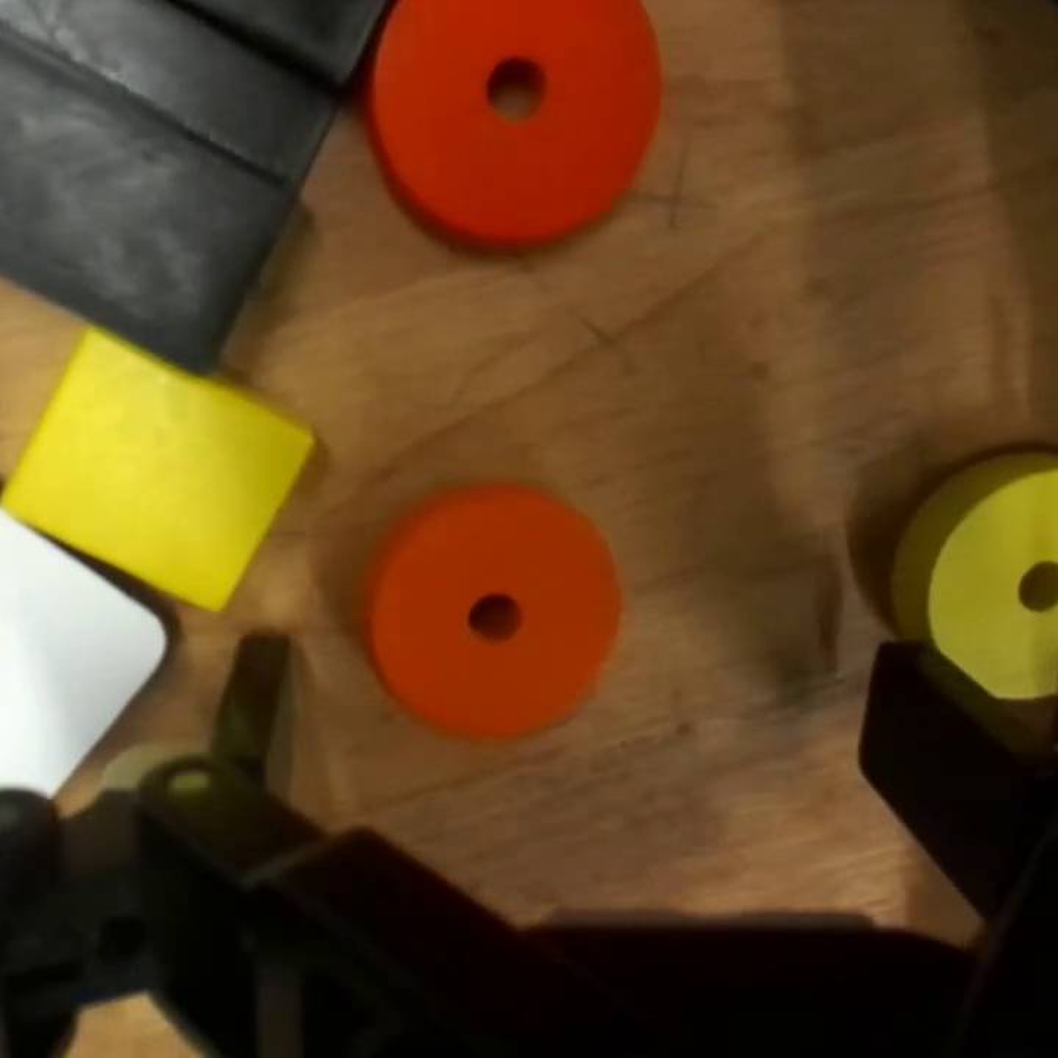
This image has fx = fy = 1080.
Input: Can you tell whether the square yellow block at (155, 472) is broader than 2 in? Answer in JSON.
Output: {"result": false}
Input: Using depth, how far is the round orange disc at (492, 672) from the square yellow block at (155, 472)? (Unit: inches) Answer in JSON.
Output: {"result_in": 2.1}
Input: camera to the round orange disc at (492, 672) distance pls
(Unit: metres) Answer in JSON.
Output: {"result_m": 0.150}
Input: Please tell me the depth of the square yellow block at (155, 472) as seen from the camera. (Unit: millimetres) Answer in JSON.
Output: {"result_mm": 137}
